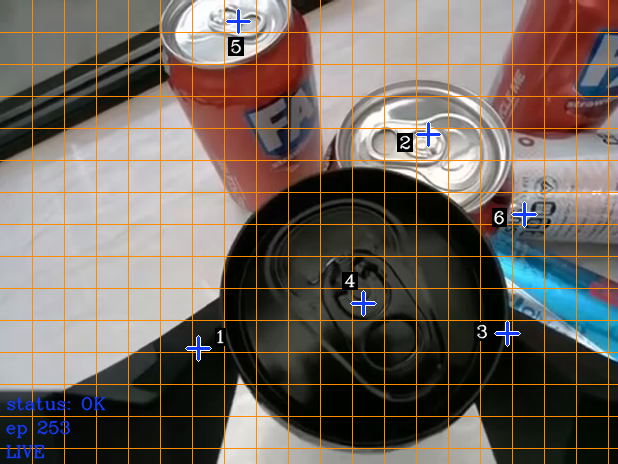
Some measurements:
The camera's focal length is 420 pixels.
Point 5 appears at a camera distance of seventeen centimetres.
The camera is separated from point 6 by twenty centimetres.
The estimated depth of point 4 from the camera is eight centimetres.
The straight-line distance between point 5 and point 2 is nine centimetres.
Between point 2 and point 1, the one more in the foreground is point 1.
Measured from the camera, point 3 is eight centimetres away.
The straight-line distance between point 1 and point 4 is three centimetres.
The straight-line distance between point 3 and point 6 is fourteen centimetres.
